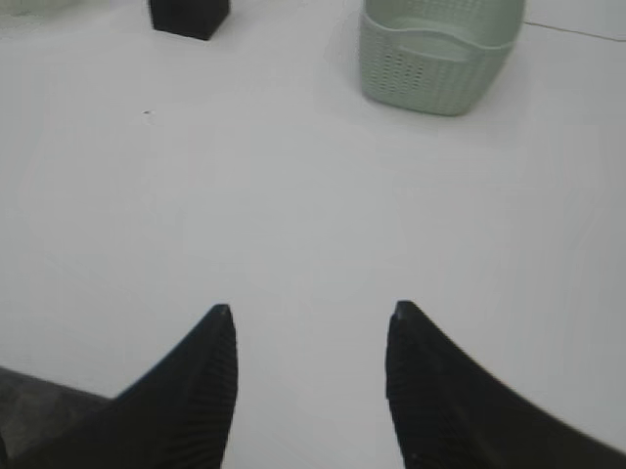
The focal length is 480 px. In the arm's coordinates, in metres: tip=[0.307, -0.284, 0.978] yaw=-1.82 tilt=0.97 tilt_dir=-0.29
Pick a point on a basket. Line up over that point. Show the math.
Basket: at (440, 55)
Going straight down, the gripper lands at: (286, 434)
Error right in the picture ≈ 0.138 m
Error up in the picture ≈ 0.319 m
Picture right, in the arm's axes = (cos(yaw), sin(yaw)) = (cos(-1.82), sin(-1.82)) = (-0.247, -0.969)
Picture up, in the arm's axes = (-sin(yaw), cos(yaw)) = (0.969, -0.247)
Move = error right · picture right + error up · picture up = 0.138 · (-0.247, -0.969) + 0.319 · (0.969, -0.247) = (0.275, -0.213) m
New position = tip + move = (0.307, -0.284) + (0.275, -0.213) = (0.582, -0.497) m
Distance to move = √(0.275² + (-0.213)²) = 0.348 m
Lined up already (within 0.02 m)? 0.348 ≥ 0.02, so no
